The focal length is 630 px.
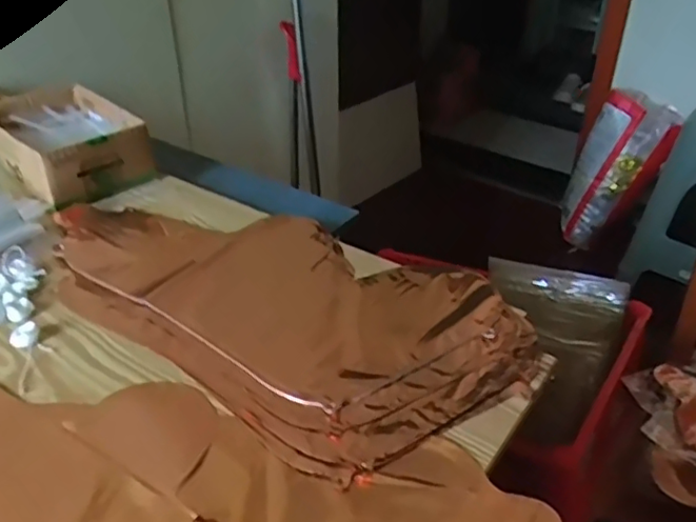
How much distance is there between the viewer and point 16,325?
1.755 ft

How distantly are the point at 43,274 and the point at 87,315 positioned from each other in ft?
0.28

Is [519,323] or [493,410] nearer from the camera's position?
[493,410]

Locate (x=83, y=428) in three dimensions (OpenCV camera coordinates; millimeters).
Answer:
(-183, 117, 446)

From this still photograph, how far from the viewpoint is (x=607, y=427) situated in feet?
2.64

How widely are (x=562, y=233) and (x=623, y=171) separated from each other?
11.00 inches

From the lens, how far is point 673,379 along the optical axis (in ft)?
2.72

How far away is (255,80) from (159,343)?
0.98 metres

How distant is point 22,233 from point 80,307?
0.14 metres

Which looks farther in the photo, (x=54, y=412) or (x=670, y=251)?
(x=670, y=251)

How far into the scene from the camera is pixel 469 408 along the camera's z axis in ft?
1.50

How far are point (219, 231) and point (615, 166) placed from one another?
5.621ft

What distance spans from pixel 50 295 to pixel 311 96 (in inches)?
35.93

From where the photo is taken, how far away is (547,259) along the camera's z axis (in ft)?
7.53

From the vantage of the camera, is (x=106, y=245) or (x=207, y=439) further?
(x=106, y=245)

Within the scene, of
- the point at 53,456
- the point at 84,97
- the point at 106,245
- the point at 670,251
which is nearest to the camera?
the point at 53,456

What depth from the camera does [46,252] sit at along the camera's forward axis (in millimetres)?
635

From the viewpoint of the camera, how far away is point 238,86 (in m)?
1.40

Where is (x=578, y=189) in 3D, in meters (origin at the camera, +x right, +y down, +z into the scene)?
(0.785, -0.242, 2.126)

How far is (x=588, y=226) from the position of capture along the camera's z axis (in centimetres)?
211.0

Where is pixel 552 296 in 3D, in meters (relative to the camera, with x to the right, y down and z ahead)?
(0.309, 0.053, 0.946)

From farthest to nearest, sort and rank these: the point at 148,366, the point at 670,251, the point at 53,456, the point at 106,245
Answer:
the point at 670,251
the point at 106,245
the point at 148,366
the point at 53,456

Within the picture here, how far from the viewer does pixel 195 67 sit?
1.37 m
